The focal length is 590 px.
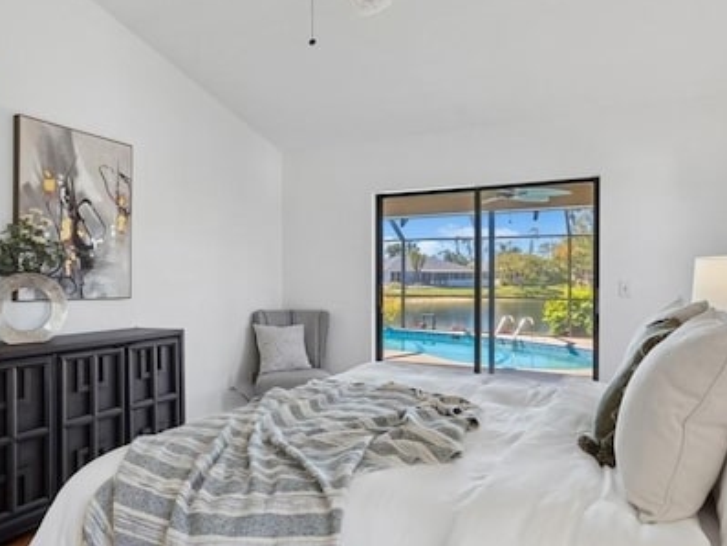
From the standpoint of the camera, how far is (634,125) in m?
4.18

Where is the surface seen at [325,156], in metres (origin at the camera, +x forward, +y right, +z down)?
(5.20, -0.35, -1.01)

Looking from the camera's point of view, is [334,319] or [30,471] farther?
[334,319]

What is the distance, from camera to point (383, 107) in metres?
4.46

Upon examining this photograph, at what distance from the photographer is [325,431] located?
1833mm

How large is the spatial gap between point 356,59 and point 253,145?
1412mm

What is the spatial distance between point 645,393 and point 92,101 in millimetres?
3387

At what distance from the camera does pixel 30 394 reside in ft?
8.65

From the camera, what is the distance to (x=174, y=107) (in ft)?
13.6

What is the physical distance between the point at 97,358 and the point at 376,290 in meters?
2.56

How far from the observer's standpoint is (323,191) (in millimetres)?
5208

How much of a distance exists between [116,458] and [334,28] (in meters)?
2.89

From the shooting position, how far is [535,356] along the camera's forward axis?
184 inches

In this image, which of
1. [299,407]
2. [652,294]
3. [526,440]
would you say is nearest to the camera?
[526,440]

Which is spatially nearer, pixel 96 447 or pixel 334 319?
pixel 96 447

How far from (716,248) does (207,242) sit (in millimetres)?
3516

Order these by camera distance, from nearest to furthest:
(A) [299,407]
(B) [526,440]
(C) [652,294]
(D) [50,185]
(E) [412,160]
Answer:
(B) [526,440] < (A) [299,407] < (D) [50,185] < (C) [652,294] < (E) [412,160]

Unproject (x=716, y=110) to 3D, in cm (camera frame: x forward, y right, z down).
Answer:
(397, 227, -104)

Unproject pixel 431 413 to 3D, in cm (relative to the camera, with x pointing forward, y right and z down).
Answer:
(201, 23, 48)

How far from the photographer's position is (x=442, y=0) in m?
3.34

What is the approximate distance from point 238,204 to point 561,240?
2.53 meters

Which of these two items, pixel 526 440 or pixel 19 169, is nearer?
pixel 526 440

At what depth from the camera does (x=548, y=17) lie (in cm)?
340
